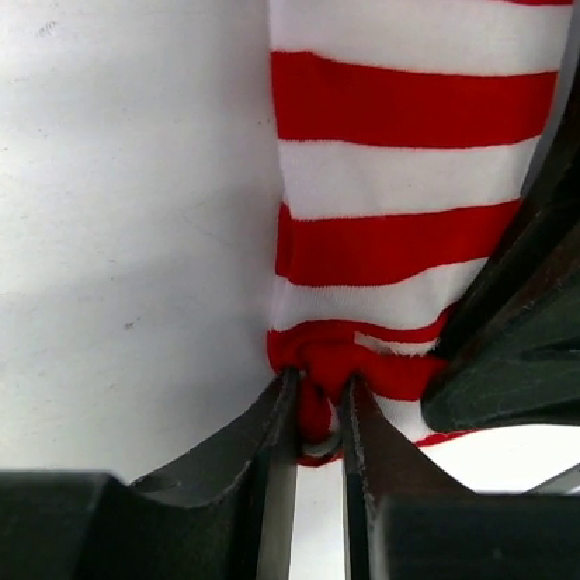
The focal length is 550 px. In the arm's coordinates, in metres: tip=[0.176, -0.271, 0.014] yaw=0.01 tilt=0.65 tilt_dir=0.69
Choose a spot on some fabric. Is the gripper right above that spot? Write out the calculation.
Fabric: pixel (413, 83)
Going straight down, the gripper lands at: (323, 383)
Gap right in the image ≈ 0.024 m
Gap up in the image ≈ 0.075 m
Image right, in the arm's axes = (cos(yaw), sin(yaw)) = (cos(0.01), sin(0.01)) = (1.000, 0.010)
Image up, in the arm's axes = (-sin(yaw), cos(yaw)) = (-0.010, 1.000)
Move = gap right × image right + gap up × image up = 0.024 × (1.000, 0.010) + 0.075 × (-0.010, 1.000) = (0.023, 0.075) m
New position = tip + move = (0.176, -0.271) + (0.023, 0.075) = (0.199, -0.196) m
Distance to move = √(0.023² + 0.075²) = 0.078 m
Lined up (within 0.02 m)? 0.078 ≥ 0.02, so no
